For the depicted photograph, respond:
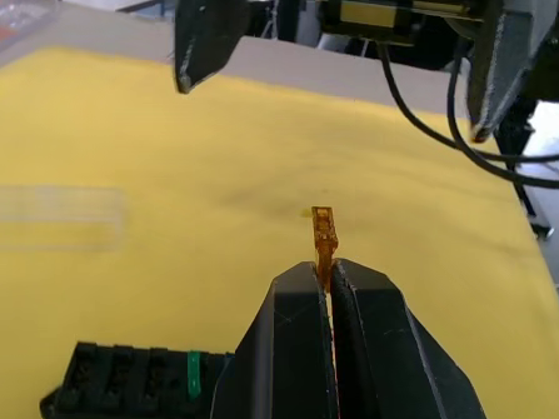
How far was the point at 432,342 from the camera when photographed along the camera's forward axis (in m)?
0.070

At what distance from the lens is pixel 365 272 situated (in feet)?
0.291

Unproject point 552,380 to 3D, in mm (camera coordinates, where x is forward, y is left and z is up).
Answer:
(262, -149, -94)

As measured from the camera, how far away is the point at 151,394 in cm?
19.0

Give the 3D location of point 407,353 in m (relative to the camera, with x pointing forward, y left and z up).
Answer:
(0.066, -0.017, -0.020)

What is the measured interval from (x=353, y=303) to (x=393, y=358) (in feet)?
0.044

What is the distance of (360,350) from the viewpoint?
66 mm

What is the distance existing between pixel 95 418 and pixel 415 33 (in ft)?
0.601

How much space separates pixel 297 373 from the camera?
0.202 feet

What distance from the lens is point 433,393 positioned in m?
0.061

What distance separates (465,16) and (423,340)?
0.135m

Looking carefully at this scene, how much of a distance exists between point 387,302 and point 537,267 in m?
0.320

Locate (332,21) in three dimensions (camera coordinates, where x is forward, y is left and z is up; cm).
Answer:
(17.8, -1.9, 6.7)

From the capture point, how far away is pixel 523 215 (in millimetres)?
404

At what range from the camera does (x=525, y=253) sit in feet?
1.181

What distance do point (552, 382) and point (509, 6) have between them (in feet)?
0.710

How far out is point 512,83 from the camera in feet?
0.382

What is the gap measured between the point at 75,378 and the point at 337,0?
17.5cm
